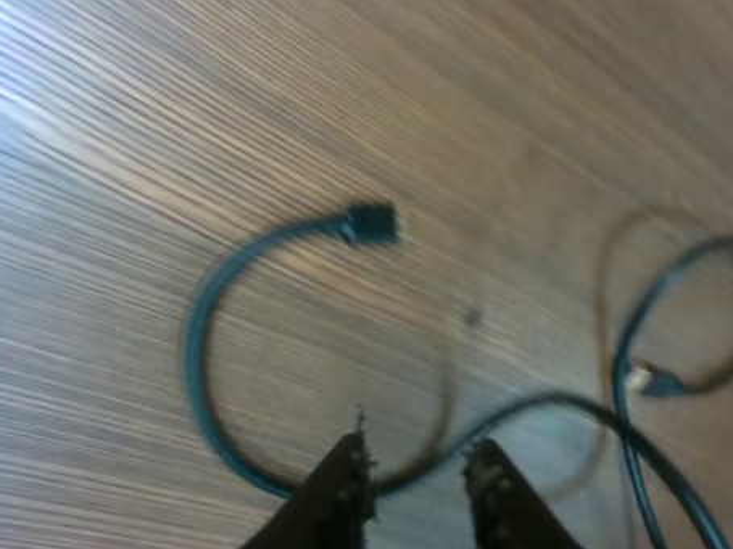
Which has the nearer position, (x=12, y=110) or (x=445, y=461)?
(x=12, y=110)

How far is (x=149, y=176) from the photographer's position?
185mm

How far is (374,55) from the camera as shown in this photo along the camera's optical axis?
0.201m

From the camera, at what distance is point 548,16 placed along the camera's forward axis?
22.0 cm

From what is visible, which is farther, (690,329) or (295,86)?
(690,329)

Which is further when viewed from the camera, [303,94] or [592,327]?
[592,327]

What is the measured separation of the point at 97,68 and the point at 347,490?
0.164m

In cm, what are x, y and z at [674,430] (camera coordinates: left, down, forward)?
(-16.7, 8.5, 26.6)

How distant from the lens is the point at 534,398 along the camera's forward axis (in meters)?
0.237

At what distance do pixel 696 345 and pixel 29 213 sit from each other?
0.995 ft

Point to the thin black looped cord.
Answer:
[198,388]

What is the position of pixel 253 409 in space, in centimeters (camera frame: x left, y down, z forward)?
(4.2, 5.1, 20.2)

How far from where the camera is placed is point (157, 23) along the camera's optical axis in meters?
0.181

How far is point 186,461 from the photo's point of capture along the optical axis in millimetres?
197

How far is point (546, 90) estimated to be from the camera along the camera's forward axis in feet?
0.732

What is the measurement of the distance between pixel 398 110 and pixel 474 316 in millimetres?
92

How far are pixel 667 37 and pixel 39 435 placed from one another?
31.0 centimetres

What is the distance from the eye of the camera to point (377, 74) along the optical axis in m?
0.202
